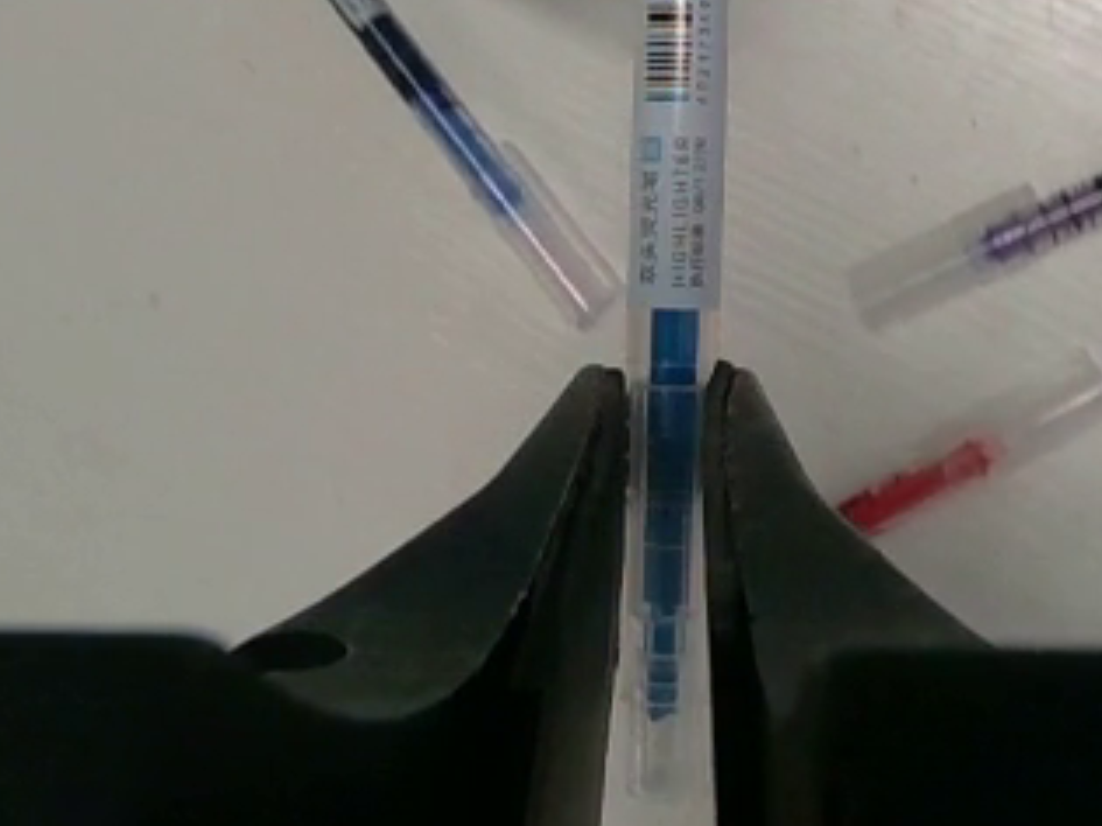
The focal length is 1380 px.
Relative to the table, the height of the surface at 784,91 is 0.0 cm.
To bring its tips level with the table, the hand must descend 15.8 cm.
